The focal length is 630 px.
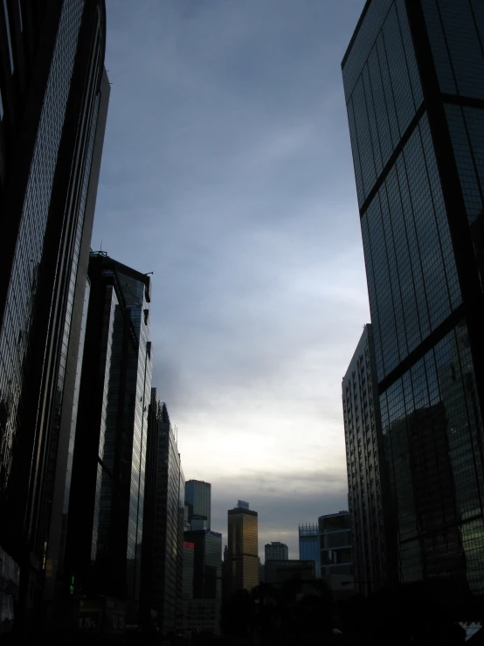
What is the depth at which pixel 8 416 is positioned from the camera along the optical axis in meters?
55.3

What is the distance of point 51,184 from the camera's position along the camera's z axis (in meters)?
70.2

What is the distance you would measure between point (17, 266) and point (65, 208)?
28.0 m

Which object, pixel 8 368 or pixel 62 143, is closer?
pixel 8 368

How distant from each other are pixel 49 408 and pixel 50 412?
1166 mm

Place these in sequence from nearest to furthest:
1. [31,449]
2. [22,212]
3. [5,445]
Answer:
[22,212] < [5,445] < [31,449]

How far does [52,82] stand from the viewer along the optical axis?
60219 millimetres

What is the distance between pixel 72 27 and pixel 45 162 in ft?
74.4

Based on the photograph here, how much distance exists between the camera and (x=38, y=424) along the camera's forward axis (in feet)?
229

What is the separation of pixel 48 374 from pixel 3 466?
712 inches

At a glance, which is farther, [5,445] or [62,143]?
[62,143]

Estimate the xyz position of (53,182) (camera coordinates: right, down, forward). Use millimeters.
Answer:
(-22030, -16459, 73438)

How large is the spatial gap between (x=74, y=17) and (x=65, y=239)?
26.0 metres

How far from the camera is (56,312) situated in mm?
75938

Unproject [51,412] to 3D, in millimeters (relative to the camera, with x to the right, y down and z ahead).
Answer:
(-23692, 11111, 78250)

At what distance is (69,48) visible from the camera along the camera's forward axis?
239ft

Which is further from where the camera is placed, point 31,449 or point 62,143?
point 62,143

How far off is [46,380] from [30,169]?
31167mm

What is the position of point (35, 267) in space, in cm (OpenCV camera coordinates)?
(-2074, -553, 6300)

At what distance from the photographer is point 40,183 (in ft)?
191

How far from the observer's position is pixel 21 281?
176ft

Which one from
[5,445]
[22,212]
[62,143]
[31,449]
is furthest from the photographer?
[62,143]

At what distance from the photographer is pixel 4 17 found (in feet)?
135
